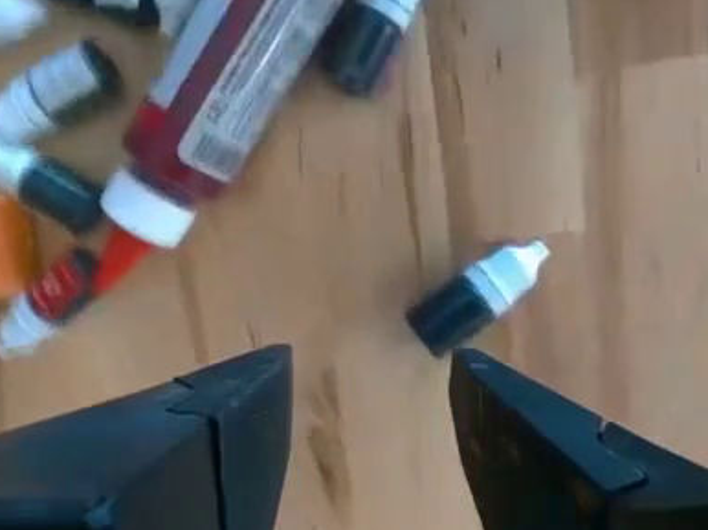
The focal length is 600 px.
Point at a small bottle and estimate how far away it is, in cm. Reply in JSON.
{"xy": [485, 292], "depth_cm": 18.4}
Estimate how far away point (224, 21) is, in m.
0.169
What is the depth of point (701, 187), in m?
0.188
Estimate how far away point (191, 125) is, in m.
0.173
